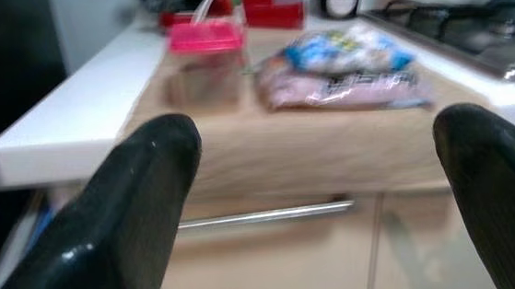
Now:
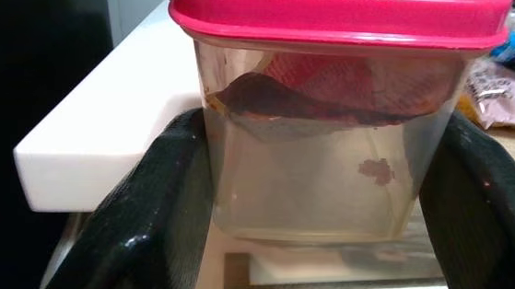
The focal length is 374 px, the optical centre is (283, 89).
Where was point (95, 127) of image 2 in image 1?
[41, 130]
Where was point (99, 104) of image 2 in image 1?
[44, 118]
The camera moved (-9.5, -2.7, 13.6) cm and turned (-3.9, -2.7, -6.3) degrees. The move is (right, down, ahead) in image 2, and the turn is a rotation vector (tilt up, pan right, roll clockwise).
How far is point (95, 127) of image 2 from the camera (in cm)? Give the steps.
In image 1: (41, 130)
Lens distortion: small
With the camera's turn undone = (41, 130) rotated by (3.9, 2.7, 6.3) degrees = (64, 79)
Disparity in y = 79 − 127 = -48 px
Pixels from centre = 79 − 89 = -10 px
Depth = (focal length × move down − pixels from centre × move ahead) ÷ disparity = (374 × (-2.7) − (-10) × 13.6) ÷ (-48) = (-1009.8 − (-136)) ÷ (-48) = -873.8 ÷ (-48) = 18.2 cm
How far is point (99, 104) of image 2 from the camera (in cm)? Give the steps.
In image 1: (44, 118)
Lens distortion: small
With the camera's turn undone = (44, 118) rotated by (3.9, 2.7, 6.3) degrees = (68, 67)
Disparity in y = 67 − 104 = -37 px
Pixels from centre = 67 − 89 = -22 px
Depth = (focal length × move down − pixels from centre × move ahead) ÷ disparity = (374 × (-2.7) − (-22) × 13.6) ÷ (-37) = (-1009.8 − (-299.2)) ÷ (-37) = -710.6 ÷ (-37) = 19.2 cm
